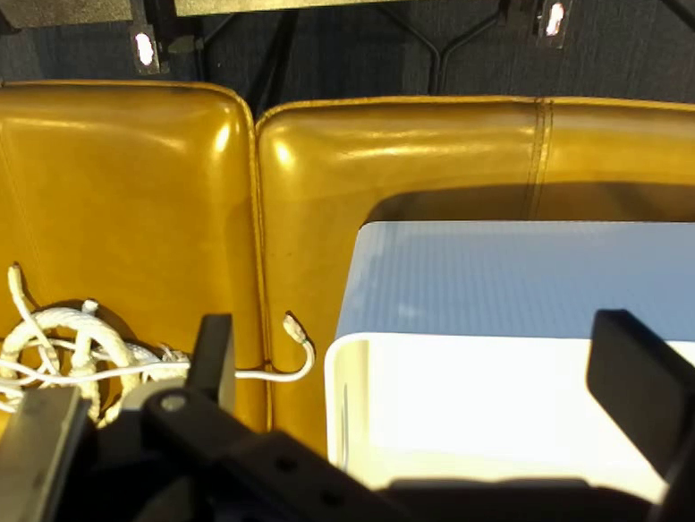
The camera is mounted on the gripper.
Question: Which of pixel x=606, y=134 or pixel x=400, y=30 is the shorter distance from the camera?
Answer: pixel x=606, y=134

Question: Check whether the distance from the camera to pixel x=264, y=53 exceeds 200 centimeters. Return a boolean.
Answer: false

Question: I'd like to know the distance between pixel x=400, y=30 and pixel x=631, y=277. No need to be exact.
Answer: roughly 78 centimeters

